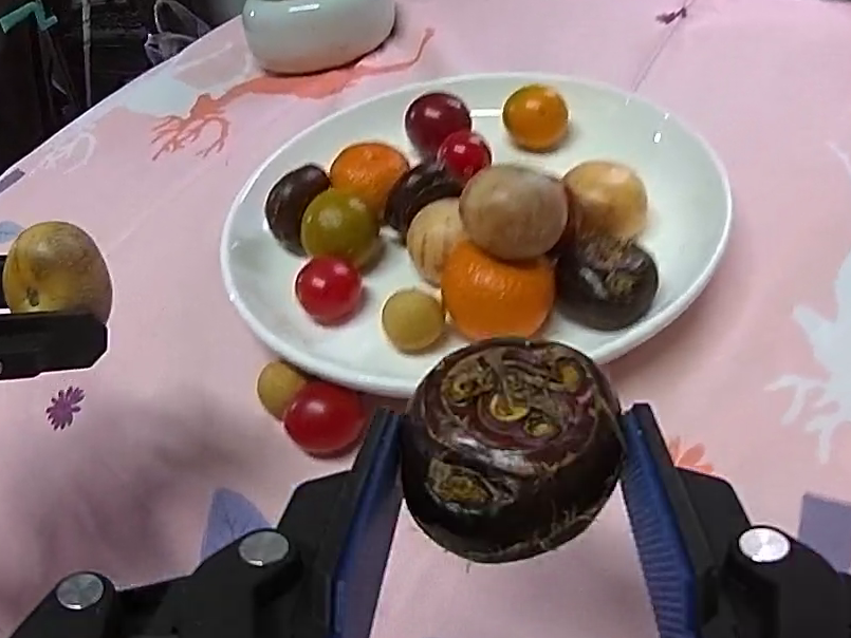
direction to move the white plate at [616, 125] to reach the small yellow fruit at [275, 388], left or right: left
Pushing the white plate at [616, 125] to the small yellow fruit at [275, 388] moves it, in depth from the camera, closer
To reach the horizontal middle of the picture, the large yellow fruit at [52, 268] must slide right.
